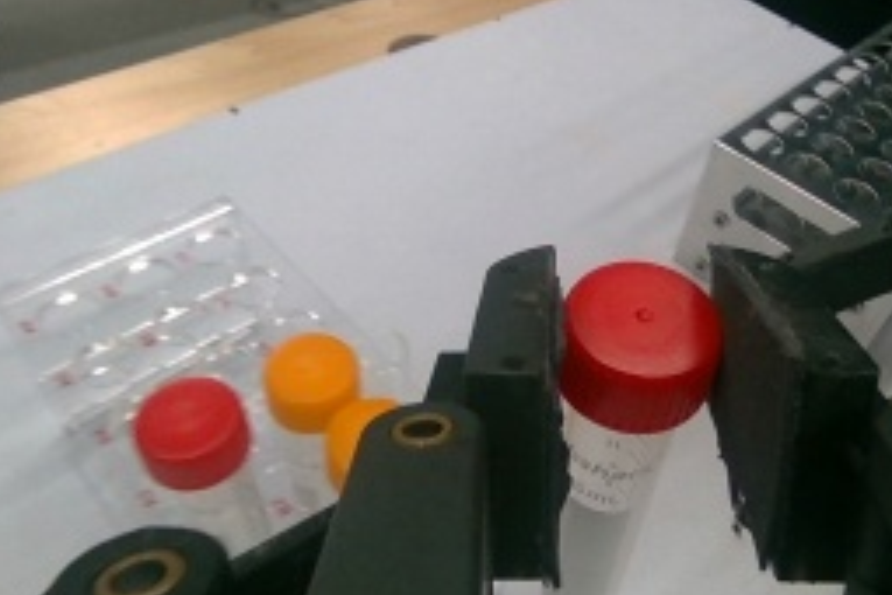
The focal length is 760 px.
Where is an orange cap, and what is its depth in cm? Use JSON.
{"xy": [313, 369], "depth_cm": 16.5}
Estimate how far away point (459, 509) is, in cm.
6.2
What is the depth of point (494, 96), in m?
0.46
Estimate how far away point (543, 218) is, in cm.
39.4
